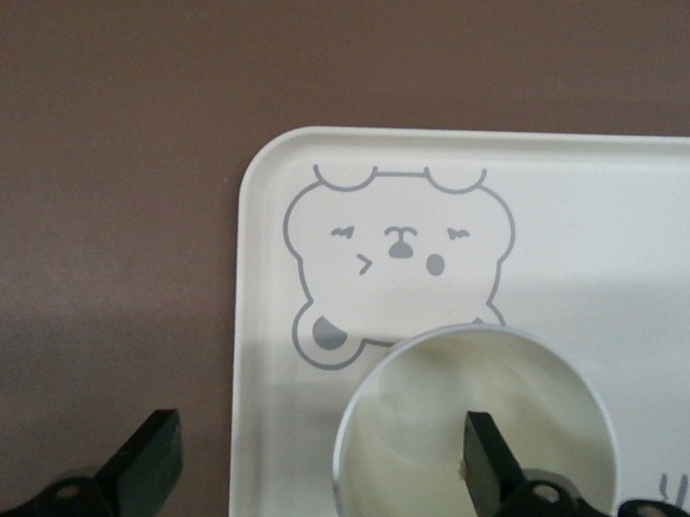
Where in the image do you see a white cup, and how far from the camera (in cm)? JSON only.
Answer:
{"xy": [414, 437], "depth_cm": 20.7}

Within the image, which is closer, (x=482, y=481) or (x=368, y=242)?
(x=482, y=481)

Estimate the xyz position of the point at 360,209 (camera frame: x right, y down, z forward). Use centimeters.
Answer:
(0.7, -2.2, 21.6)

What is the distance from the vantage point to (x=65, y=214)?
21.6cm

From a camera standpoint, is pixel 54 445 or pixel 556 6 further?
pixel 556 6

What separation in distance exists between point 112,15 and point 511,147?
0.642 ft

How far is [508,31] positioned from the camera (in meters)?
0.23

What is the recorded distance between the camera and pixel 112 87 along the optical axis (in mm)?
222

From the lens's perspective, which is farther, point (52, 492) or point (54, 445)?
point (54, 445)

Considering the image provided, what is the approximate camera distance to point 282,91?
0.22 meters

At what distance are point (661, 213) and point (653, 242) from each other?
14 millimetres

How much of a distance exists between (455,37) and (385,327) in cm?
14.0

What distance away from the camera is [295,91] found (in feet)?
0.73

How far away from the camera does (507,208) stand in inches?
8.60

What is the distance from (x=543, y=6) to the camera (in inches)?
9.06

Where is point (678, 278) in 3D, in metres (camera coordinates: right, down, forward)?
(0.153, 0.009, 0.217)

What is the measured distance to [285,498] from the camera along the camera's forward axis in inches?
8.00

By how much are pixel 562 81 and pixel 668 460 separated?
0.18 metres
